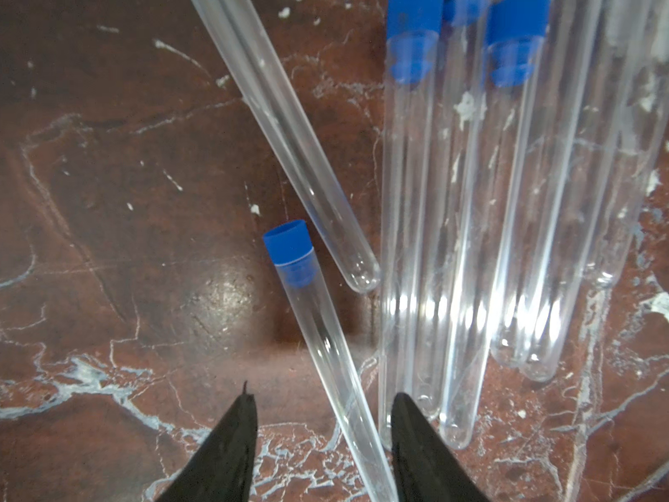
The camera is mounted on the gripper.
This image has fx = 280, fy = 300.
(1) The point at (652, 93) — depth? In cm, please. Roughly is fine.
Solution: 11 cm
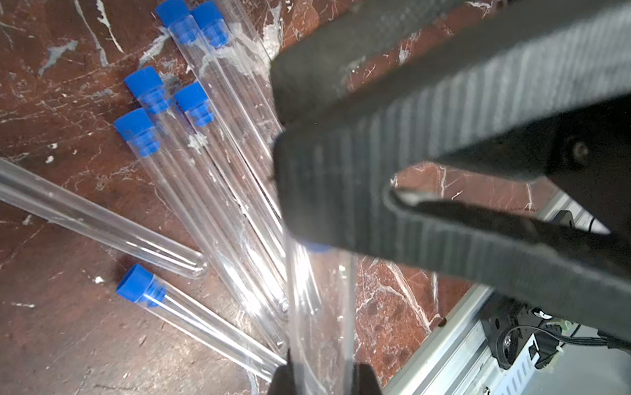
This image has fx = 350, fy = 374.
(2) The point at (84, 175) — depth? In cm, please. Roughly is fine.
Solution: 17 cm
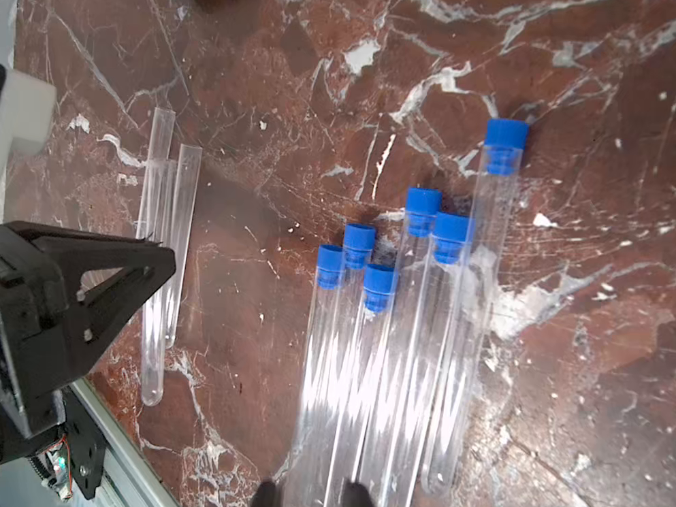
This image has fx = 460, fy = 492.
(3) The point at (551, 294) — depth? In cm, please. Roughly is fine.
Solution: 19 cm
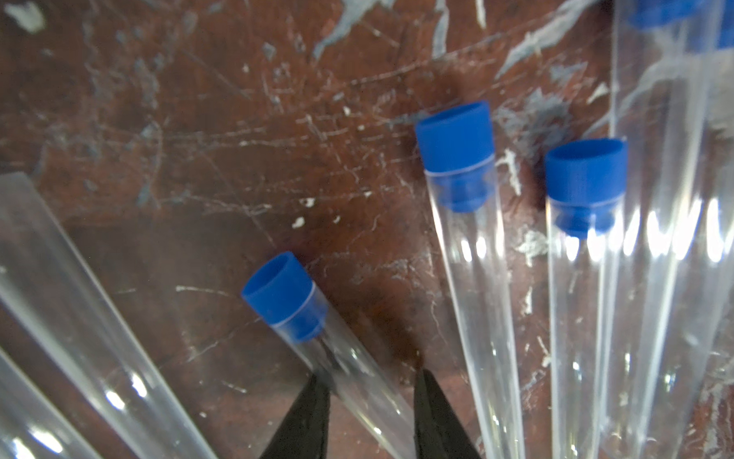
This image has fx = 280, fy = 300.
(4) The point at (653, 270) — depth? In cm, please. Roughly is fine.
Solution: 8 cm
